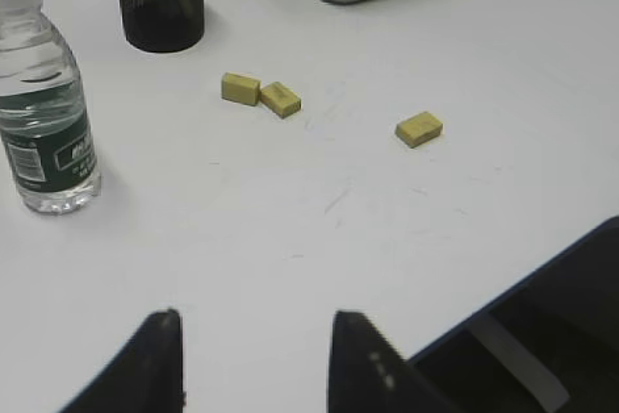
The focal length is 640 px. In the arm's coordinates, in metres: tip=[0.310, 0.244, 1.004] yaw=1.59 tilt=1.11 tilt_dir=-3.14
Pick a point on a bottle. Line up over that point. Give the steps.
Bottle: at (34, 86)
Where the gripper would land: below the image
Error right in the image ≈ -0.122 m
Error up in the image ≈ 0.245 m
Image right, in the arm's axes = (cos(yaw), sin(yaw)) = (cos(1.59), sin(1.59)) = (-0.019, 1.000)
Image up, in the arm's axes = (-sin(yaw), cos(yaw)) = (-1.000, -0.019)
Move = error right × image right + error up × image up = -0.122 × (-0.019, 1.000) + 0.245 × (-1.000, -0.019) = (-0.243, -0.127) m
Goal = tip + move = (0.310, 0.244) + (-0.243, -0.127) = (0.067, 0.117) m
Distance to move = √((-0.243)² + (-0.127)²) = 0.274 m
Already lined up (within 0.02 m)? 0.274 ≥ 0.02, so no
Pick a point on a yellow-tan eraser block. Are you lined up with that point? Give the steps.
Yellow-tan eraser block: at (422, 128)
Where the gripper would land: below the image
Error right in the image ≈ 0.147 m
Error up in the image ≈ 0.329 m
Image right, in the arm's axes = (cos(yaw), sin(yaw)) = (cos(1.59), sin(1.59)) = (-0.019, 1.000)
Image up, in the arm's axes = (-sin(yaw), cos(yaw)) = (-1.000, -0.019)
Move = error right × image right + error up × image up = 0.147 × (-0.019, 1.000) + 0.329 × (-1.000, -0.019) = (-0.332, 0.141) m
Goal = tip + move = (0.310, 0.244) + (-0.332, 0.141) = (-0.022, 0.385) m
Distance to move = √((-0.332)² + 0.141²) = 0.361 m
Lined up (within 0.02 m)? 0.361 ≥ 0.02, so no
